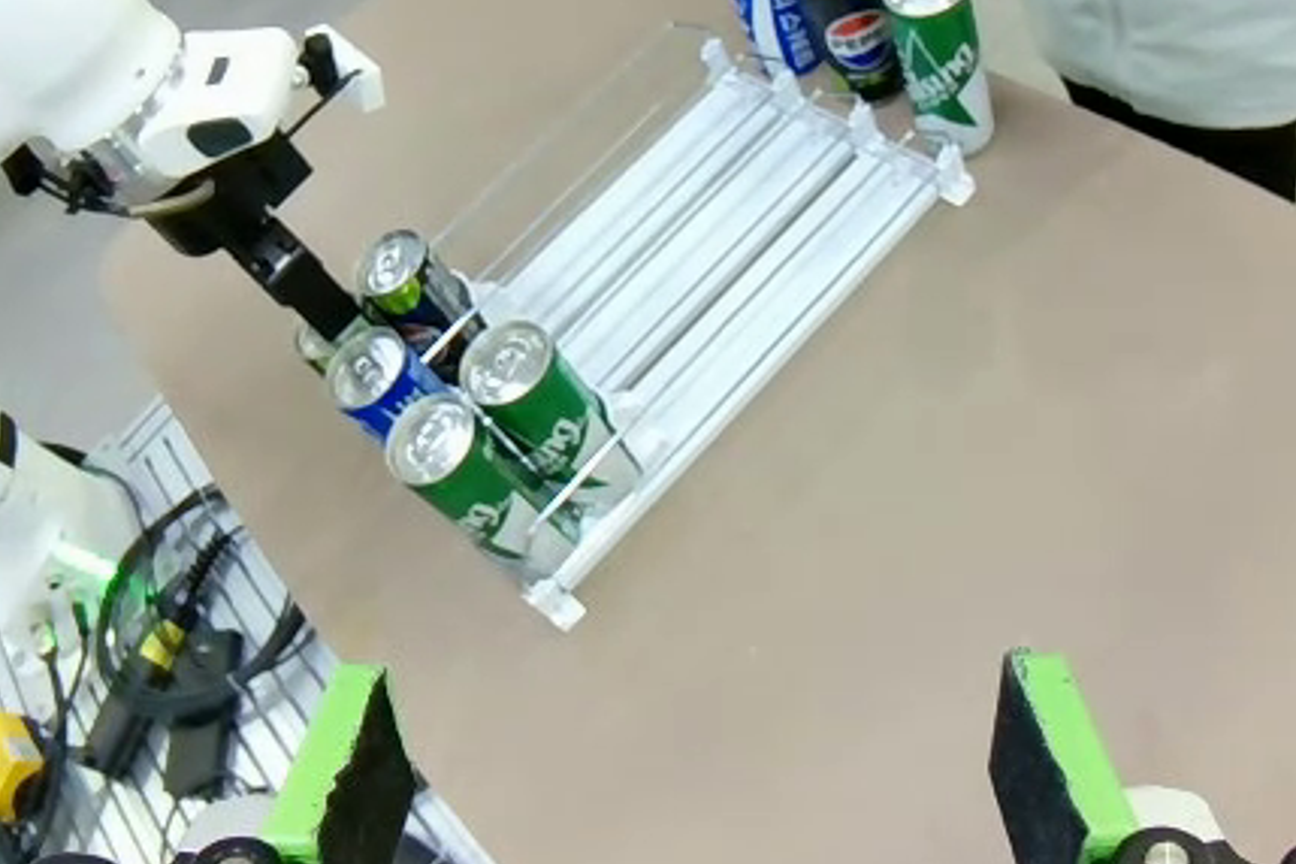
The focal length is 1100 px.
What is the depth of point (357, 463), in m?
0.732
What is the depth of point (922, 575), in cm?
56.6
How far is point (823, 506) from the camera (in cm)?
60.7
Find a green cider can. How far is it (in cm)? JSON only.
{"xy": [934, 13], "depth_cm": 61.7}
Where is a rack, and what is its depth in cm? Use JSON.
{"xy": [693, 225], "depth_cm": 74.7}
